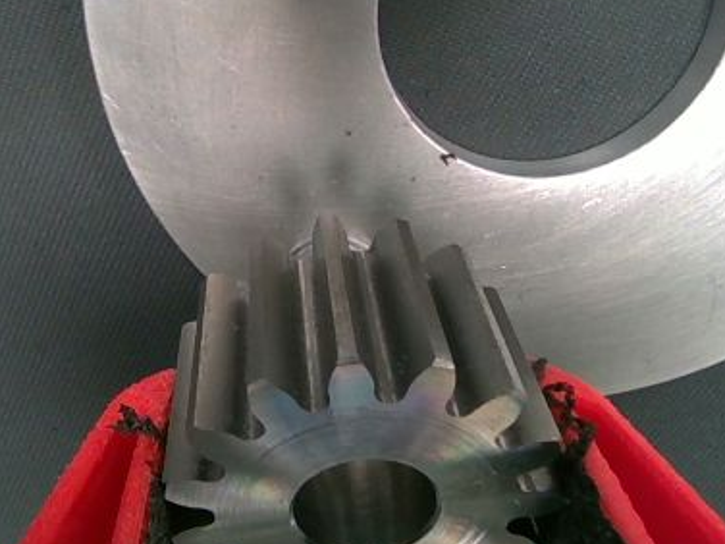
Seen from the camera, the round steel plate seen at (x=236, y=83) lies further off than the surface at (x=319, y=496) by about 0.022 metres.
Seen from the camera, the surface at (x=602, y=245) lies further off than the surface at (x=562, y=475) by about 0.039 metres.
Seen from the camera, the surface at (x=54, y=6) lies further off than the surface at (x=616, y=489) by about 0.029 metres.
In this image, the depth of the surface at (x=565, y=255) is roughly 0.124 metres.
